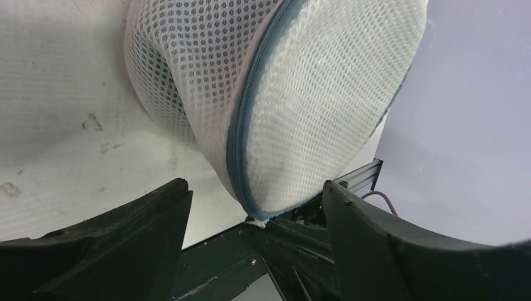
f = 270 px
**How far forward must the end effector still travel before its fingertips draw even with the bag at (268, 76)? I need it in cm.**
Approximately 1.5 cm

**lateral delta fingertips to the bag
I need it in cm.**
0.7 cm right

